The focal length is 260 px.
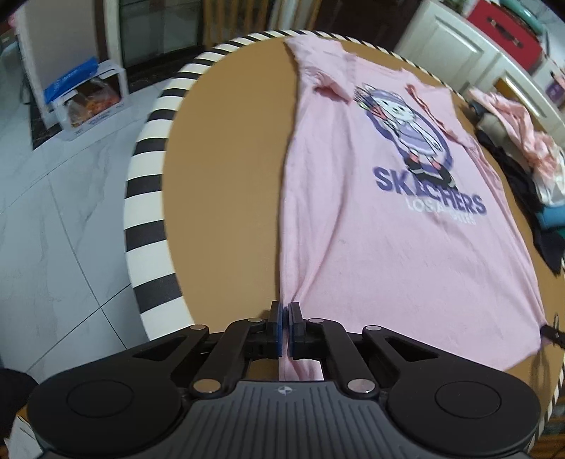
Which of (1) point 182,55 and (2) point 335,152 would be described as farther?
(1) point 182,55

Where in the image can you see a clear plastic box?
[88,99]

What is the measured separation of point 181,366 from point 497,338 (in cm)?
33.7

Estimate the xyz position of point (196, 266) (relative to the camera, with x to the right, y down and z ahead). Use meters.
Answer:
(-0.062, 0.017, 0.175)

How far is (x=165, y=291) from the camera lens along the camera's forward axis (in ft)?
0.522

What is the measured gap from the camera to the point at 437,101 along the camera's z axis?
0.418m

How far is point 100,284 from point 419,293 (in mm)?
880

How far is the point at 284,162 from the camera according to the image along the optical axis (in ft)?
0.794

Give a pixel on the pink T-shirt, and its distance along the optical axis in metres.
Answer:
(399, 247), 0.234 metres

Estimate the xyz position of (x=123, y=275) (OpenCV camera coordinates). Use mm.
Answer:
(-531, 107, 739)

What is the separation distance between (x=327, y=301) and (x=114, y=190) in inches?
38.76

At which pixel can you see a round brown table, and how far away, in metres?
(226, 184), 0.212 metres

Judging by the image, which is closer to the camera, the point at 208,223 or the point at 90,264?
the point at 208,223

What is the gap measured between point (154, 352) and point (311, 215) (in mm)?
173

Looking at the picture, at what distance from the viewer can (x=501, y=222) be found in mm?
319

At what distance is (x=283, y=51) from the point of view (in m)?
0.356

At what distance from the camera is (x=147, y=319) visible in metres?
0.147

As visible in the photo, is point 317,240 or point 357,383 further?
point 317,240

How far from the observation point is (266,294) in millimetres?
183

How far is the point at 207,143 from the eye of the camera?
0.224 m
